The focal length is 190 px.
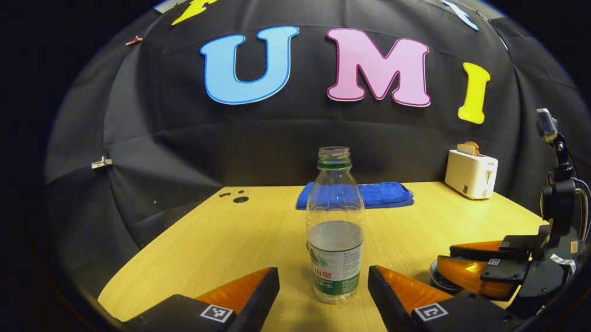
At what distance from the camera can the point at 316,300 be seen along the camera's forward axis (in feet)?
0.58

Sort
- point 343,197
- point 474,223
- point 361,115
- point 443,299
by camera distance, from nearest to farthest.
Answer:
point 443,299, point 343,197, point 474,223, point 361,115

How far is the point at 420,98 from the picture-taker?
0.45 m

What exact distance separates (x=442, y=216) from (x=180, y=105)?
0.83 m

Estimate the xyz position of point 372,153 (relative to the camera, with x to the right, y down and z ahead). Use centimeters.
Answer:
(23.3, -4.7, 53.3)

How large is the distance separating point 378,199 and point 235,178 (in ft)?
1.46

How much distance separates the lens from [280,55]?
0.43 m

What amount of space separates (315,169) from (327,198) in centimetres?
42.2

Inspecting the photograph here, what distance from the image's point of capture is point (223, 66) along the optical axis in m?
0.44

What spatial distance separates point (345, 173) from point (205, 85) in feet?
1.74

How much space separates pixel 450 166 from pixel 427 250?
45.5 cm

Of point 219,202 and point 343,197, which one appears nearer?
point 343,197

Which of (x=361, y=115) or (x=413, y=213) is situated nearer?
(x=413, y=213)

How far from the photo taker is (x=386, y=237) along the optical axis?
29.1cm

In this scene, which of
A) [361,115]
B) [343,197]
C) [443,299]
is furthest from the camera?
[361,115]

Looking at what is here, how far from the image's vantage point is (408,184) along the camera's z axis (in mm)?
545

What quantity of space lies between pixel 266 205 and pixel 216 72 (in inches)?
18.24

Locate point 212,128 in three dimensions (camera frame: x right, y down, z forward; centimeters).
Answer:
(-25.8, -13.6, 53.0)

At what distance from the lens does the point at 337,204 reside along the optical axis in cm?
14.7

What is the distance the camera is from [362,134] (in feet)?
1.69

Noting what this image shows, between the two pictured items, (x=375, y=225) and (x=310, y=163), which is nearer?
(x=375, y=225)

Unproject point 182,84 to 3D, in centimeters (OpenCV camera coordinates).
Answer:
(-37.2, -30.8, 47.1)

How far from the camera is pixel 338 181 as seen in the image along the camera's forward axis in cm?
15.1
